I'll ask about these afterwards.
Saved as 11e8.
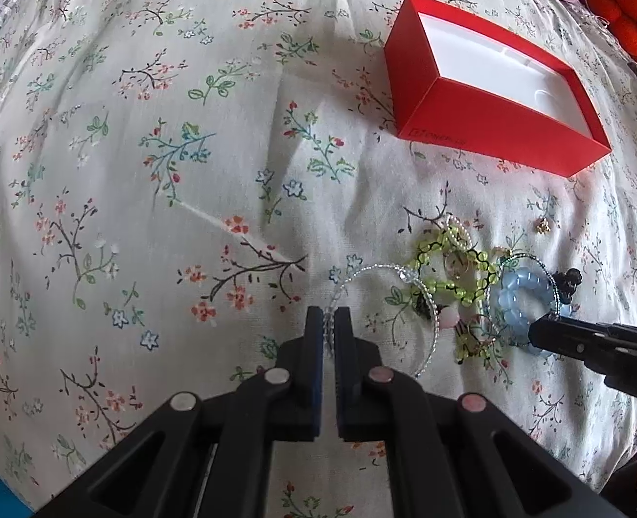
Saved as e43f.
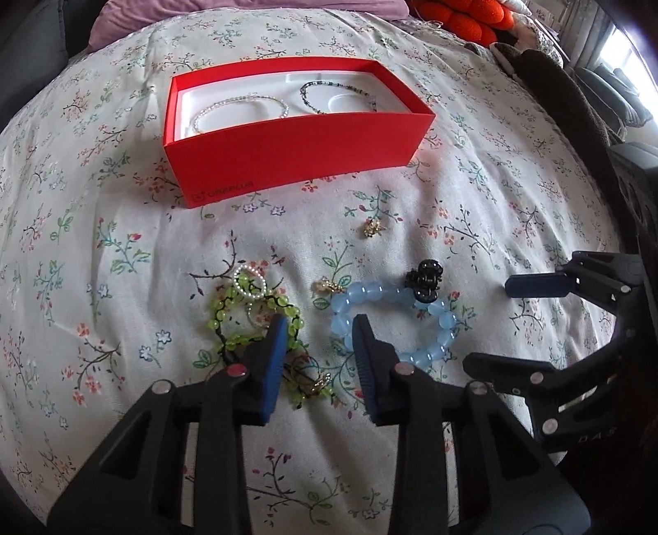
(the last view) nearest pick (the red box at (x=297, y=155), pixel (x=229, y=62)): red box at (x=297, y=155)
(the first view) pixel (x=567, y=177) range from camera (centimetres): 19.2
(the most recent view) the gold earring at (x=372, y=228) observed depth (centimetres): 15.8
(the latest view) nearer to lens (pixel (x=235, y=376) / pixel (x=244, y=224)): pixel (x=235, y=376)
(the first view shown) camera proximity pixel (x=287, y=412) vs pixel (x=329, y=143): pixel (x=287, y=412)
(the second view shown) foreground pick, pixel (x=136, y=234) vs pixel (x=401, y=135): pixel (x=136, y=234)
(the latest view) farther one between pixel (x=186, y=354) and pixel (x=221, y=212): pixel (x=221, y=212)
